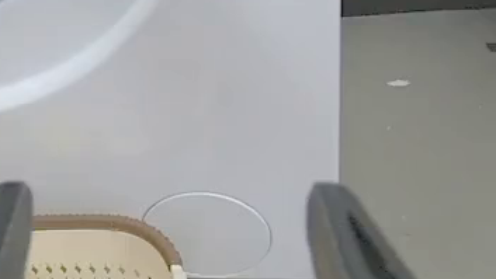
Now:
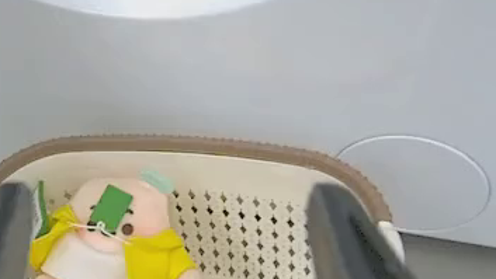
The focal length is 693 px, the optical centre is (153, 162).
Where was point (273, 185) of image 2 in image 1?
[94, 250]
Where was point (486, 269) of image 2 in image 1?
out of view
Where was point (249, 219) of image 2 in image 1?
out of view
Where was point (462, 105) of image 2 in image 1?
[232, 161]
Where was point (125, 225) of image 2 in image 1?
out of view
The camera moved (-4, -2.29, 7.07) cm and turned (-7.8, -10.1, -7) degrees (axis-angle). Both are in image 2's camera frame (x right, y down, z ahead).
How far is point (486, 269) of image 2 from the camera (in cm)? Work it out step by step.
In image 1: out of view, so can't triangulate
Depth ≈ 55.2 cm
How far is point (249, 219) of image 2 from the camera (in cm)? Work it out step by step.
In image 1: out of view, so can't triangulate
Depth ≈ 53.0 cm
